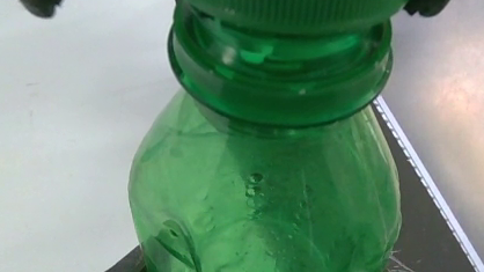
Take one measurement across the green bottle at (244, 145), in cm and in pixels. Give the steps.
True size ≈ 5.2 cm
Edges: (146, 137), (390, 158)
Apparent size = √((390 − 146)² + (158 − 137)²) = 245 px
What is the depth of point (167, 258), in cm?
9.4
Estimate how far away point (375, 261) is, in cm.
9.6
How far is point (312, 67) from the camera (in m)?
0.066
